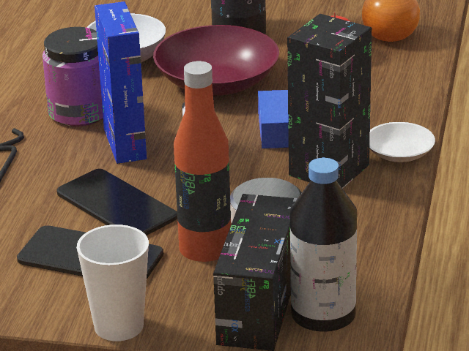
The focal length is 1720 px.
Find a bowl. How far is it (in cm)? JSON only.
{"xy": [223, 50], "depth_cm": 233.1}
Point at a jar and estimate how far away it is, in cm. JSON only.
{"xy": [72, 76], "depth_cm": 214.9}
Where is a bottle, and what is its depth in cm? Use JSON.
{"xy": [323, 251], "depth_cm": 175.7}
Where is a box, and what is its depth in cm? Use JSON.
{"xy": [254, 274], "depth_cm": 174.0}
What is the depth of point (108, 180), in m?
2.06
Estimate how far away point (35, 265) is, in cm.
192.3
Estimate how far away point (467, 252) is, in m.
3.30
